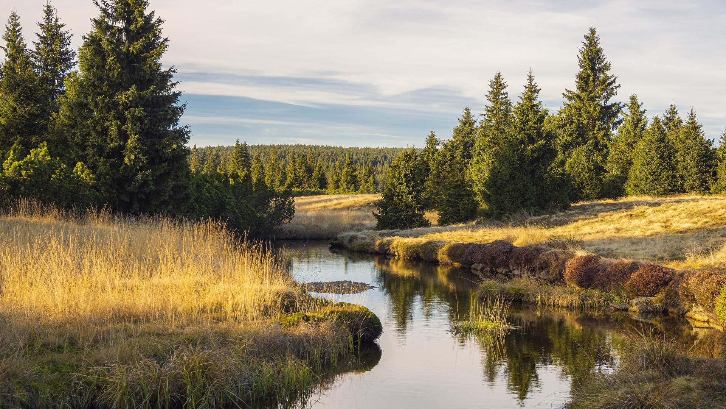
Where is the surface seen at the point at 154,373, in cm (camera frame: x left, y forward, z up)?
(285, 695, -232)

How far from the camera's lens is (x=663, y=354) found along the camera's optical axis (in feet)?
25.8

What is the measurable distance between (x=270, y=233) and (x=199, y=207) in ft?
34.5

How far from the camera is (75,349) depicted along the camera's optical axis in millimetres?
7574

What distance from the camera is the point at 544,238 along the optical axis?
24.6 meters

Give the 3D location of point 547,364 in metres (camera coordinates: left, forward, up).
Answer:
(-3.57, 9.82, -3.10)

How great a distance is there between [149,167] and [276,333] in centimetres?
1703

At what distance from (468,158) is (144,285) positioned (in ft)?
158

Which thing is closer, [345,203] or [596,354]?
[596,354]

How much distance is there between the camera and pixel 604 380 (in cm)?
767

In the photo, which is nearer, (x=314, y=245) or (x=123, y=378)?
(x=123, y=378)

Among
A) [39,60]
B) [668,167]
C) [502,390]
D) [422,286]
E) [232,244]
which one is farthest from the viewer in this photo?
[668,167]

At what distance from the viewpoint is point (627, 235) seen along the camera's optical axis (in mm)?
24141

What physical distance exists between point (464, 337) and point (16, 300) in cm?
899

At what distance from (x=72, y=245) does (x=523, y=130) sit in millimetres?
27165

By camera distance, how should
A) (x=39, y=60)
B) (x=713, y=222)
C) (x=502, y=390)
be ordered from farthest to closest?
(x=39, y=60) → (x=713, y=222) → (x=502, y=390)

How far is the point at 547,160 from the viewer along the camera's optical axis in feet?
105

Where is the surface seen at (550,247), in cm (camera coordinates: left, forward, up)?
(-792, 2141, -183)

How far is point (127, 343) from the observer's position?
302 inches

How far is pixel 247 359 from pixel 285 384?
0.73 m

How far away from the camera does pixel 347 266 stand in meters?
25.0

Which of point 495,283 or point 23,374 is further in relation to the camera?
point 495,283

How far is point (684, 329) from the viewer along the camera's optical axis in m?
12.2
